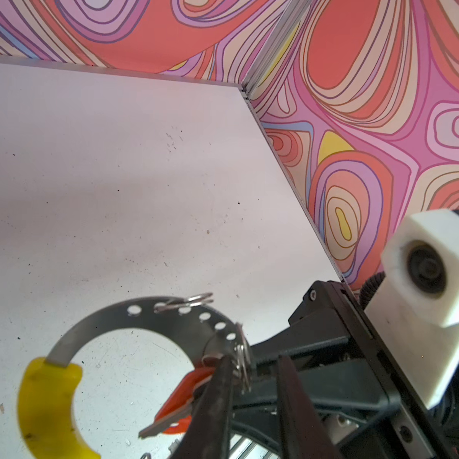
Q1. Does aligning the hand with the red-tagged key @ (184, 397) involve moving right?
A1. no

